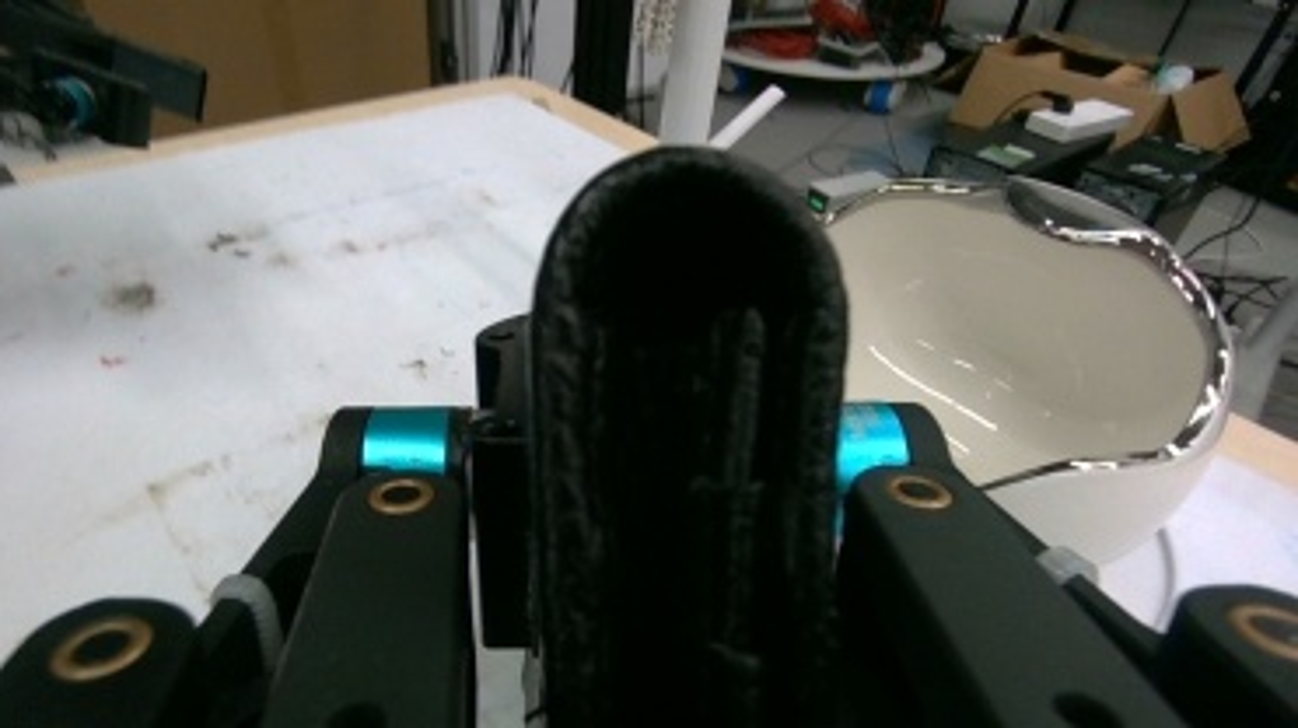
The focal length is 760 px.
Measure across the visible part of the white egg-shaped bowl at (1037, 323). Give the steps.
Physical size ≈ 13.0 cm
Opposite edges: (850, 205), (1206, 464)
Apparent size = √((1206 − 850)² + (464 − 205)²) = 440 px
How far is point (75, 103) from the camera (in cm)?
27.0
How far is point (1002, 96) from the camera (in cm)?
217.6
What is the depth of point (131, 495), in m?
0.277
